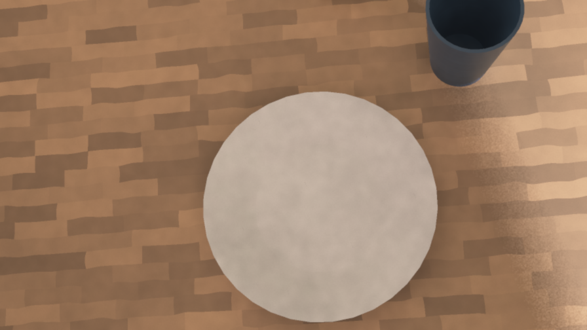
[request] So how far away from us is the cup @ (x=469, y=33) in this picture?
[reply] 73 centimetres
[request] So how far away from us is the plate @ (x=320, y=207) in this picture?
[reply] 70 centimetres
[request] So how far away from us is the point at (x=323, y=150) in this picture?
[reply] 72 centimetres
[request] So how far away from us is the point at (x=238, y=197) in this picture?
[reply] 71 centimetres
